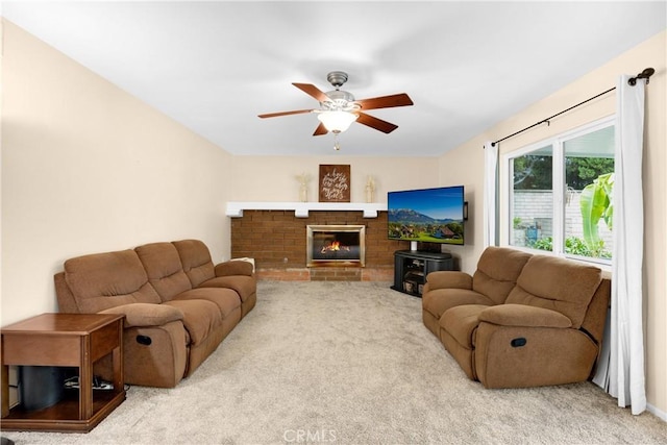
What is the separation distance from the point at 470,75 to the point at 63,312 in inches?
140

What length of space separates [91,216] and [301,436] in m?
2.34

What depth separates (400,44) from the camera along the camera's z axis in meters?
2.19

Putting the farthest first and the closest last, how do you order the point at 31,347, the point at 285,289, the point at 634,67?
the point at 285,289, the point at 634,67, the point at 31,347

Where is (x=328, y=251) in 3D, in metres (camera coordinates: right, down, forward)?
(-0.09, 0.56, 6.30)

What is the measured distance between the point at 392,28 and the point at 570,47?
1.27m

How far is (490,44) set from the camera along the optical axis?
2.20 metres

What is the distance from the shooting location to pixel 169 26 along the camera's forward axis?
2.01 meters

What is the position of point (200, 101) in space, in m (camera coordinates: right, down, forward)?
(-1.34, -1.22, 3.32)

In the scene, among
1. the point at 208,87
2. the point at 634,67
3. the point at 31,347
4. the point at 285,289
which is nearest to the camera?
the point at 31,347

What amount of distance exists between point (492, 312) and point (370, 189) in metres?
4.00

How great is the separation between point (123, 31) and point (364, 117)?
1.81 meters

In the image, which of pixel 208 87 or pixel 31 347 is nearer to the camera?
pixel 31 347

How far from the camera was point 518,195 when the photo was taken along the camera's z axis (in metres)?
3.91

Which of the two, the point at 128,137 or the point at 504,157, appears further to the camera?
the point at 504,157

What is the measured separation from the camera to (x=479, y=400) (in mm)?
2205

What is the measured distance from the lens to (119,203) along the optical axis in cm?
302

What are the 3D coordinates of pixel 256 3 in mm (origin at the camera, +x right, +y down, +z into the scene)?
(-417, -1190, 1789)

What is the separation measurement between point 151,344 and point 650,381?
3.33 meters

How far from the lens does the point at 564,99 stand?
2.93 meters

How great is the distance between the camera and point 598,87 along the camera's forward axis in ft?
8.40

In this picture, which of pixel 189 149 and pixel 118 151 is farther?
pixel 189 149

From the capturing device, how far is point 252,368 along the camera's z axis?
8.68 ft
